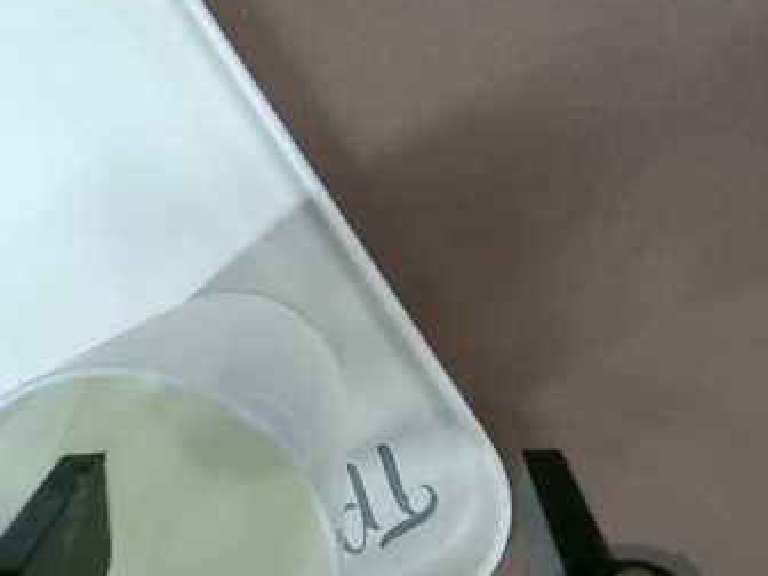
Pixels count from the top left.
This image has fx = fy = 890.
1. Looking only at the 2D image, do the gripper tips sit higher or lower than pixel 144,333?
Lower
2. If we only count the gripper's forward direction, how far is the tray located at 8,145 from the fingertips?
Approximately 7.2cm
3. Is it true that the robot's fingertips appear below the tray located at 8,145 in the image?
Yep
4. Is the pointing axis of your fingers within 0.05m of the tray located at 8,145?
Nope
